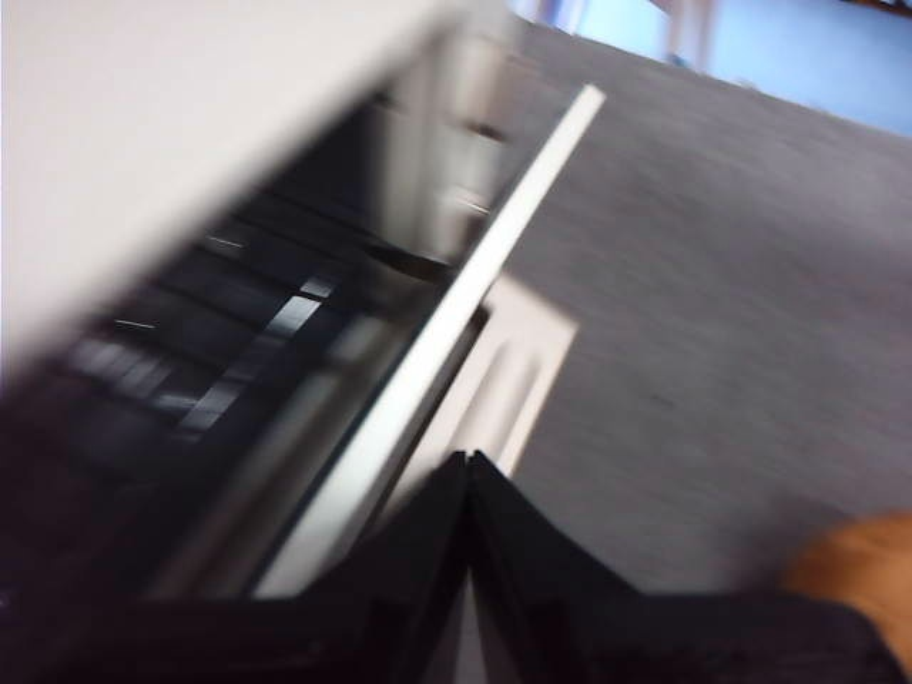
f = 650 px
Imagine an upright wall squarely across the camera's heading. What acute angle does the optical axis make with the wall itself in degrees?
Approximately 38 deg
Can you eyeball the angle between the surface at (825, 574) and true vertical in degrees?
Approximately 35 deg
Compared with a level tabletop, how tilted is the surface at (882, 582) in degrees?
Approximately 19 deg
